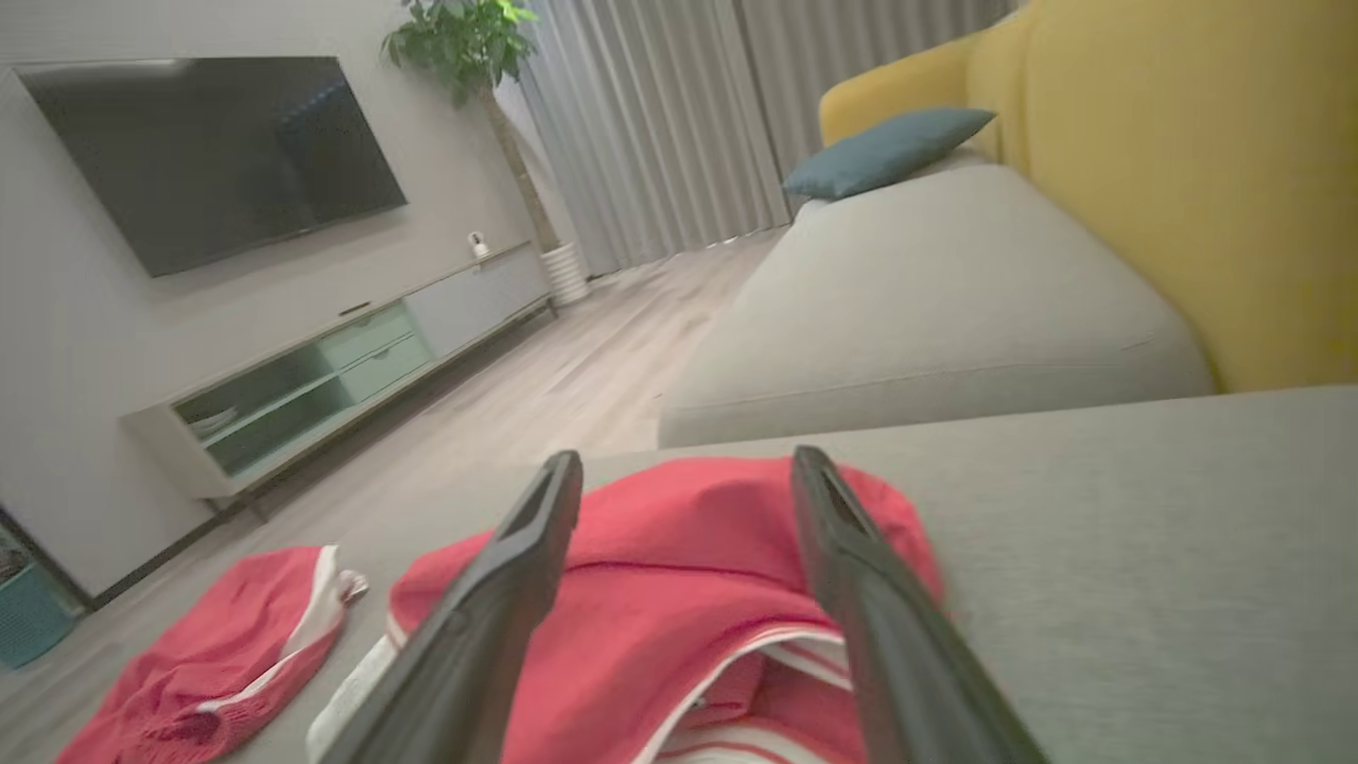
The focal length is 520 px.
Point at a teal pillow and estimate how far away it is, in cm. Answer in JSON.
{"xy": [874, 157], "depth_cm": 143.1}
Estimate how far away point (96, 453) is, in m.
1.656
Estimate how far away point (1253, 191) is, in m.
0.375
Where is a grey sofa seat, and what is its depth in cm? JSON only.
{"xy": [940, 306], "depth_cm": 57.1}
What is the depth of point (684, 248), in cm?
390.8
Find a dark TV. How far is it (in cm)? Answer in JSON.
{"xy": [224, 150], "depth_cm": 198.5}
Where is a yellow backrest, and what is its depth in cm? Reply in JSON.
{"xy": [1176, 102], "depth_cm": 47.5}
